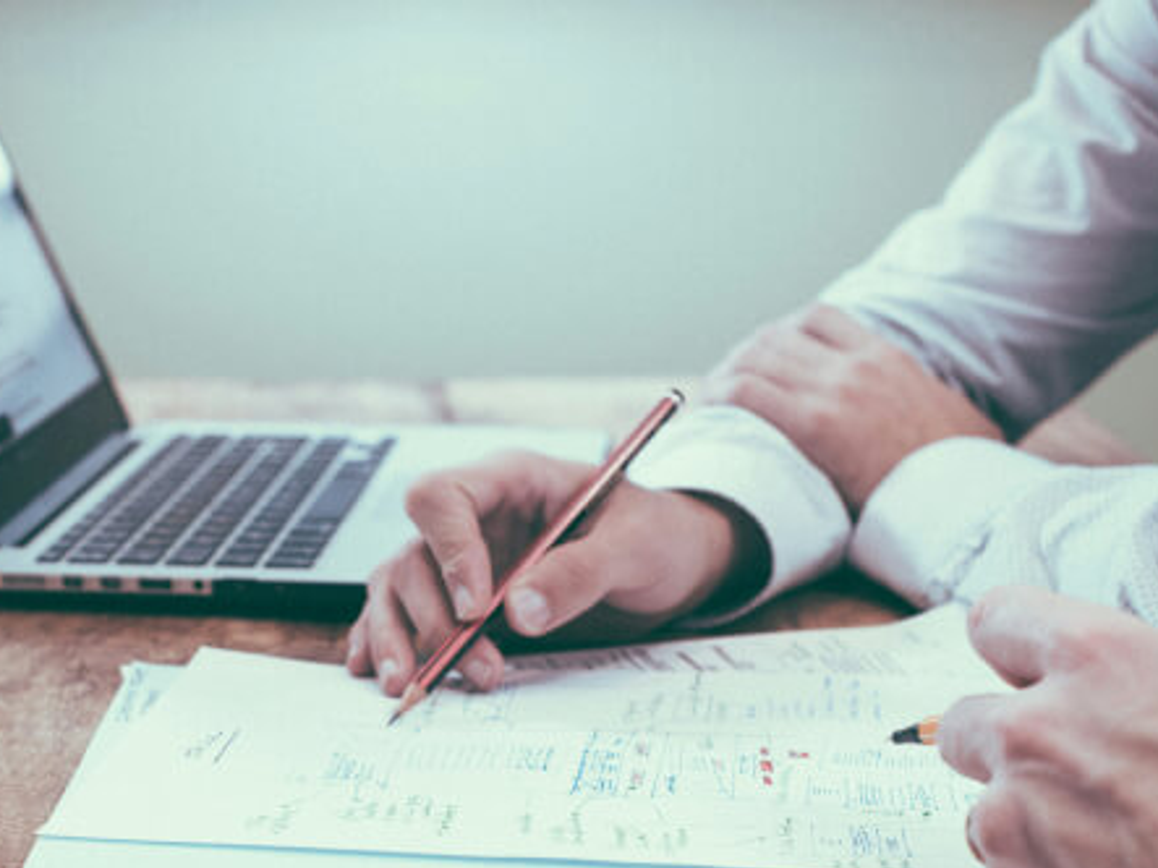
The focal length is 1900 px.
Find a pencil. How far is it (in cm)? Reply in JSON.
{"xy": [542, 547], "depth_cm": 57.3}
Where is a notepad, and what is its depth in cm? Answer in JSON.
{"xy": [539, 775], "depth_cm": 50.6}
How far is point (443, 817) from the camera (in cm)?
48.8
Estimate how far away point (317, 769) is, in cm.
51.2
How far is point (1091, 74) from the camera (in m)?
0.771
